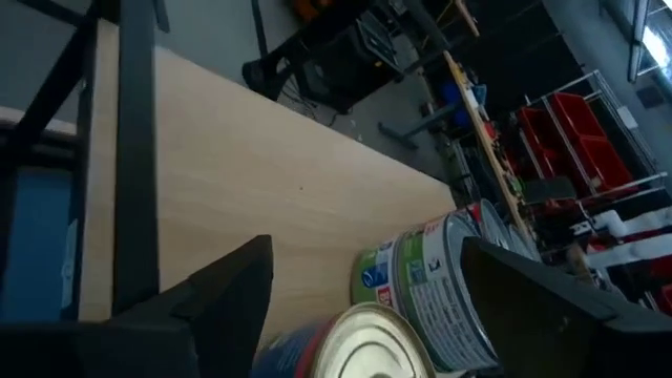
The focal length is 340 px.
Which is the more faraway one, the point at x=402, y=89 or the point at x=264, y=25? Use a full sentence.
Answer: Of the pair the point at x=402, y=89 and the point at x=264, y=25, the one farther out is the point at x=402, y=89.
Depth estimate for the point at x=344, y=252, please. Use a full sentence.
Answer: The point at x=344, y=252 is at a depth of 0.7 ft.
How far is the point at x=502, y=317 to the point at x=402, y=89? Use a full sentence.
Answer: The Euclidean distance from the point at x=502, y=317 to the point at x=402, y=89 measures 13.3 ft.
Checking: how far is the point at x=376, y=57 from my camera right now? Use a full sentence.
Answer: The camera sees the point at x=376, y=57 at a depth of 6.6 ft.
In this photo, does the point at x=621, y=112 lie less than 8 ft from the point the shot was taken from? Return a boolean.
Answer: false
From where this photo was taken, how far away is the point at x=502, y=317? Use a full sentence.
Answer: The scene depth at the point at x=502, y=317 is 0.3 ft.
